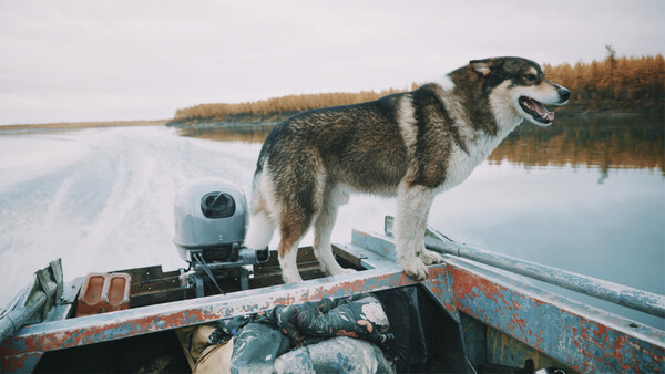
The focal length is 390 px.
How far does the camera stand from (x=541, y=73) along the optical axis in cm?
288

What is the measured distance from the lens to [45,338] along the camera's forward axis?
1795 mm

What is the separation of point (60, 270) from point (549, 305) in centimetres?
291

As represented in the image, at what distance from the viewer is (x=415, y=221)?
2889 mm

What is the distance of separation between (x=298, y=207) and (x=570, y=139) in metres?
23.5

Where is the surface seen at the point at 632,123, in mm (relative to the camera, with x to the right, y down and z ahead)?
(16399, -3486, 21234)

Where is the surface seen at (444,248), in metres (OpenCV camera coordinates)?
(0.91, 0.50, 3.14)

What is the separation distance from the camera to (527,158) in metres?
16.9

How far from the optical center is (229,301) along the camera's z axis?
81.9 inches

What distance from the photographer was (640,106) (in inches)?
657

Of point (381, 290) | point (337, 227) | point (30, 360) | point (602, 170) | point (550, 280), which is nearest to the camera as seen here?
point (30, 360)

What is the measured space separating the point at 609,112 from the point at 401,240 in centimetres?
1800

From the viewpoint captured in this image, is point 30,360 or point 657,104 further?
point 657,104

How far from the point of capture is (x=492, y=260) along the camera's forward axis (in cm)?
252

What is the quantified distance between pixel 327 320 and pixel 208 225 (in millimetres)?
1313

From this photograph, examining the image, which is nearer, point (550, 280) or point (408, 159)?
point (550, 280)

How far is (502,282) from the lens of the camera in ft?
7.33

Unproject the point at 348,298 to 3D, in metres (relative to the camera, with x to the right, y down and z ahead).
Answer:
(0.10, 0.67, 2.34)

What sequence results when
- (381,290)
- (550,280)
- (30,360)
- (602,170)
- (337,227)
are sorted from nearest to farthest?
(30,360)
(550,280)
(381,290)
(337,227)
(602,170)

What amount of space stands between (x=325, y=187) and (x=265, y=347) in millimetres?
1462

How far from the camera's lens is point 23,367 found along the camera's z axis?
68.5 inches

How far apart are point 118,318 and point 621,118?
78.2 ft

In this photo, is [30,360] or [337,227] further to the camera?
[337,227]
